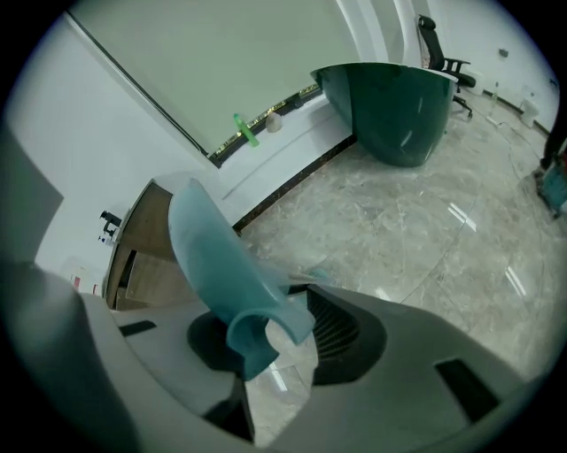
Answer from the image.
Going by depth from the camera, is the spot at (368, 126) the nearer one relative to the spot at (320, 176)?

Yep.

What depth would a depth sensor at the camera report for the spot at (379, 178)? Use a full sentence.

The camera sees the spot at (379, 178) at a depth of 77.2 centimeters.

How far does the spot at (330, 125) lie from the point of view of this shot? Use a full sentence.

The z-distance from the camera to the spot at (330, 125) is 83.4 centimeters.

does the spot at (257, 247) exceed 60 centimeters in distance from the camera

Yep.

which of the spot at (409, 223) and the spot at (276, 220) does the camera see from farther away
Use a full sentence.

When the spot at (409, 223) and the spot at (276, 220) are compared by camera distance, the farther is the spot at (276, 220).

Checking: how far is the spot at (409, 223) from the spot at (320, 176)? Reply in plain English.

Straight-line distance, the spot at (409, 223) to the spot at (320, 176): 70.9 centimeters.

